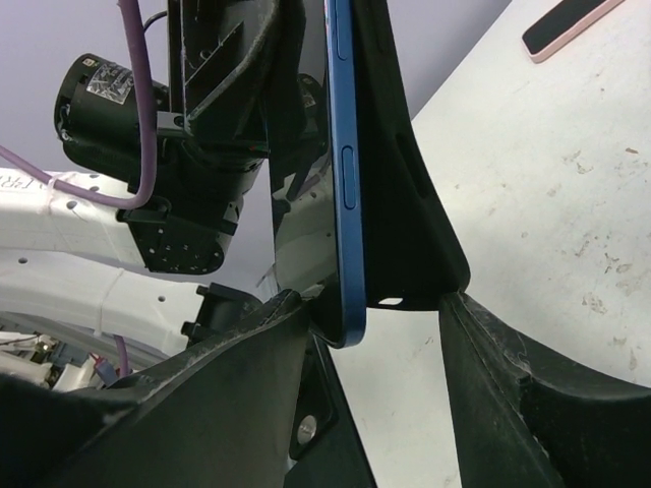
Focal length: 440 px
Is the target, the blue phone, left or right of where the fingers are? left
Would you say the black phone case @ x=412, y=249 is left or right of the gripper? right
Measured only along the gripper's pointing direction, how far away from the fingertips is the blue phone? 1.0 inches
